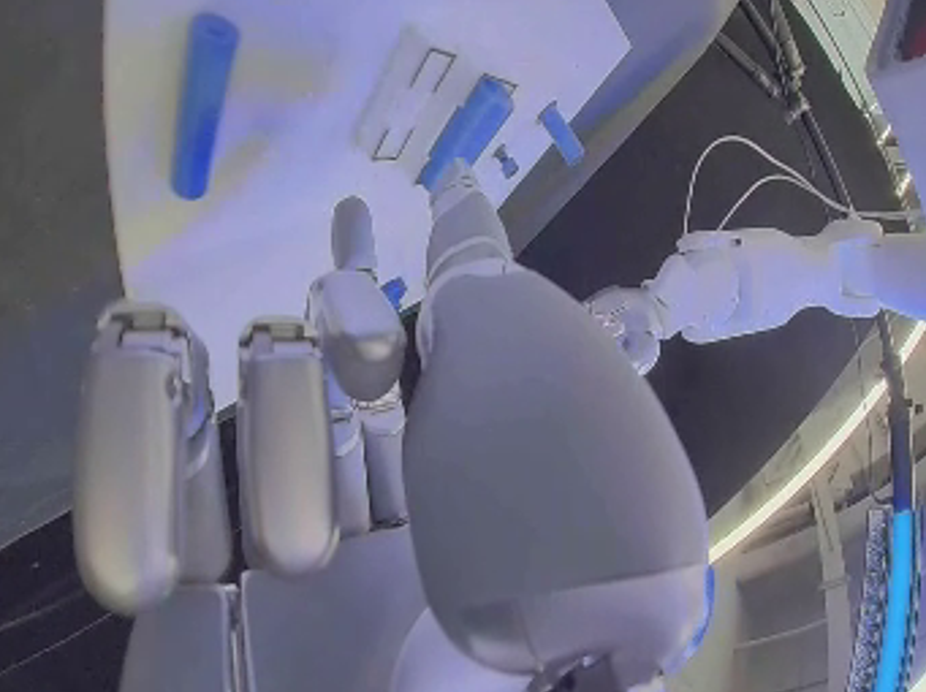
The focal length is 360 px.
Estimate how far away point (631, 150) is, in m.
0.64
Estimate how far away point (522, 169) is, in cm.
35.8
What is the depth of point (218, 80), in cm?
8.3
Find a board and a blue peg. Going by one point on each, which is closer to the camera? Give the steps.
Board: pixel (405, 93), depth ≈ 14.9 cm
Blue peg: pixel (202, 101), depth ≈ 8.5 cm
Depths: 8.5 < 14.9
Closer to the camera: blue peg
